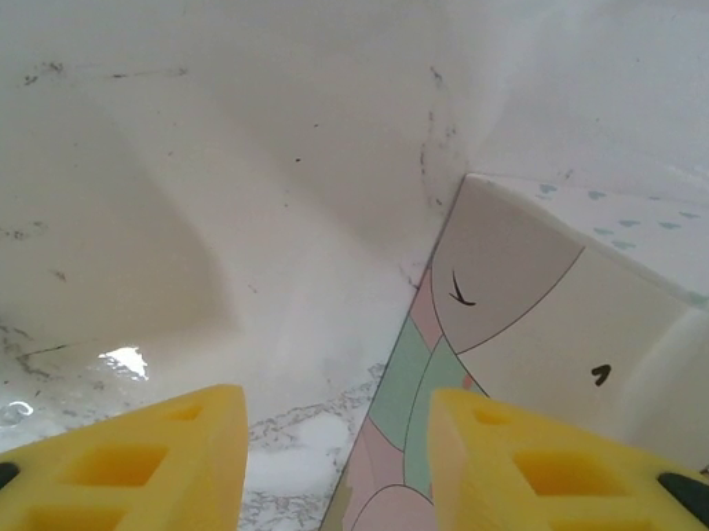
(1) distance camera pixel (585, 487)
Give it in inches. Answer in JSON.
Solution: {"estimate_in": 2.8}
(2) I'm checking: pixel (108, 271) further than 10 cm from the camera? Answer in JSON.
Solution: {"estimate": false}
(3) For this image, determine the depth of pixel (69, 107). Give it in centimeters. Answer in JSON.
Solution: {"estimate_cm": 7.1}
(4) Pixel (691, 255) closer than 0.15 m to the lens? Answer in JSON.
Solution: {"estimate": true}
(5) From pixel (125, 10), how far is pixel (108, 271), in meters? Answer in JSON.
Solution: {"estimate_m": 0.040}
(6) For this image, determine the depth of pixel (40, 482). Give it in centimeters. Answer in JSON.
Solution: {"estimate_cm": 6.0}
